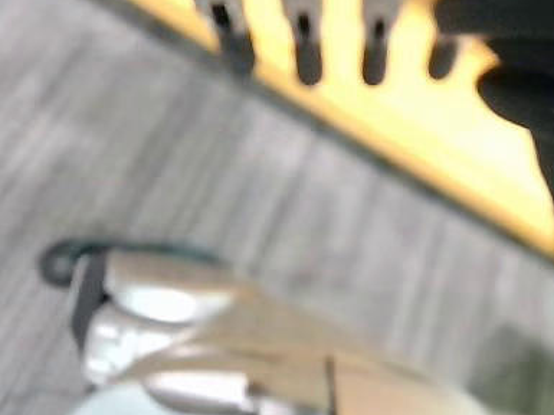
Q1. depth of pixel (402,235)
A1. In camera coordinates, pixel (402,235) has a depth of 0.637 meters.

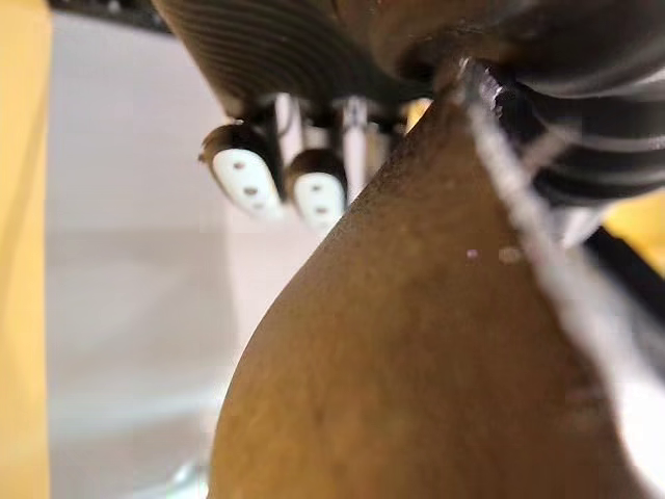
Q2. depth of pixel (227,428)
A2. In camera coordinates, pixel (227,428) has a depth of 0.064 meters.

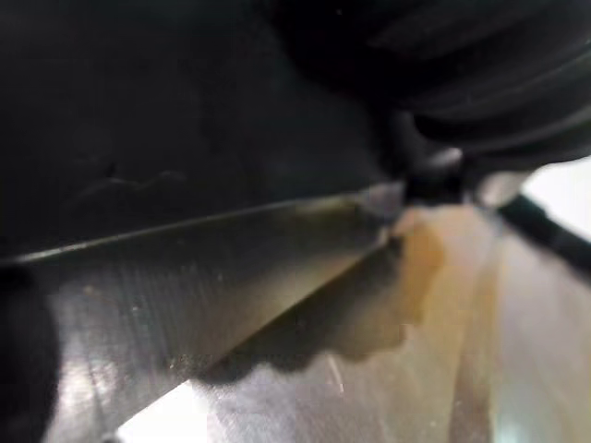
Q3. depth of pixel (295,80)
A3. In camera coordinates, pixel (295,80) has a depth of 0.061 meters.

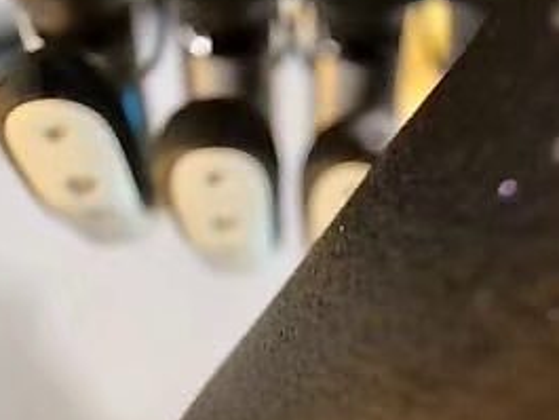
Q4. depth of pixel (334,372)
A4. In camera coordinates, pixel (334,372) has a depth of 0.063 meters.

